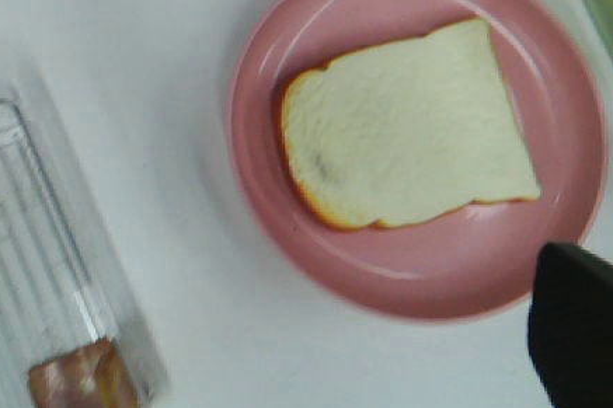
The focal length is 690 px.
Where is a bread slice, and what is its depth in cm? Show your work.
Pixel: (400, 132)
Edge pixels: (288, 167), (510, 106)
Span in pixels = sqrt((510 - 288)^2 + (167 - 106)^2) = 230 px
Actual span: about 12.8 cm
Depth = focal length * actual span / span in pixels = 690 * 12.8 / 230 = 38.4 cm
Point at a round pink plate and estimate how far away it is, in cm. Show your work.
Pixel: (466, 264)
Edge pixels: (292, 260), (540, 6)
Span in pixels = sqrt((540 - 292)^2 + (260 - 6)^2) = 355 px
Actual span: about 19.6 cm
Depth = focal length * actual span / span in pixels = 690 * 19.6 / 355 = 38.1 cm
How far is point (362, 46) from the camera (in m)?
0.400
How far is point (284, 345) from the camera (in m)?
0.385
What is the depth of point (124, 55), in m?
0.402
